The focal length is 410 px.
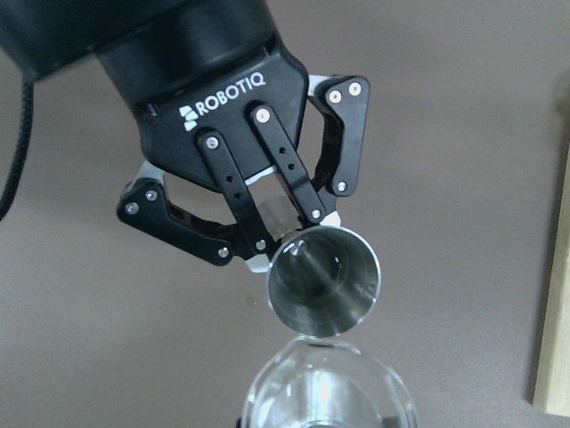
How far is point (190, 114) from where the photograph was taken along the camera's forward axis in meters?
0.174

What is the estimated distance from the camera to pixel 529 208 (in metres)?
0.400

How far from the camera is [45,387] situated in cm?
34.7

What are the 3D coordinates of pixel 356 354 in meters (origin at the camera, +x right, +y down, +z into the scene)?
(0.064, 0.129, 0.374)

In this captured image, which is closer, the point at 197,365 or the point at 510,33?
the point at 197,365

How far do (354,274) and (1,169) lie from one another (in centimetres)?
33.2

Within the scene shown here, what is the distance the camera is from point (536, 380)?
0.389m

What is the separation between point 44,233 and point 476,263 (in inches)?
15.45

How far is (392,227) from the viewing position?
1.266 ft

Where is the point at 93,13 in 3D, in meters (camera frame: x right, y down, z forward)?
(-0.043, -0.044, 0.091)

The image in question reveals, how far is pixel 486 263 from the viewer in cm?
39.2

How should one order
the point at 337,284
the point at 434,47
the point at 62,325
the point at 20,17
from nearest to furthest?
the point at 20,17 < the point at 337,284 < the point at 62,325 < the point at 434,47

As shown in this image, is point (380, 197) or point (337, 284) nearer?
point (337, 284)

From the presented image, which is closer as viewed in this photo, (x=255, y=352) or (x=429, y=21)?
(x=255, y=352)

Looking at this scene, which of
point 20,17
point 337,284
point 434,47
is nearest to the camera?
point 20,17

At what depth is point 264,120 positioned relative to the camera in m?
0.180

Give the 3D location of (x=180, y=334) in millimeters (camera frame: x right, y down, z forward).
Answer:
(-93, 107, 361)

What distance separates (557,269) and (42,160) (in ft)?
1.579

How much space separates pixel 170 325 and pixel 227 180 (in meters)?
0.220

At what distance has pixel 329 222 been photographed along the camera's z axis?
0.213 m

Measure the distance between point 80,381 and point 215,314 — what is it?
12.5cm

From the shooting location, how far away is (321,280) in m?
0.192

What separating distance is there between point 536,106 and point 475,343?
0.787ft
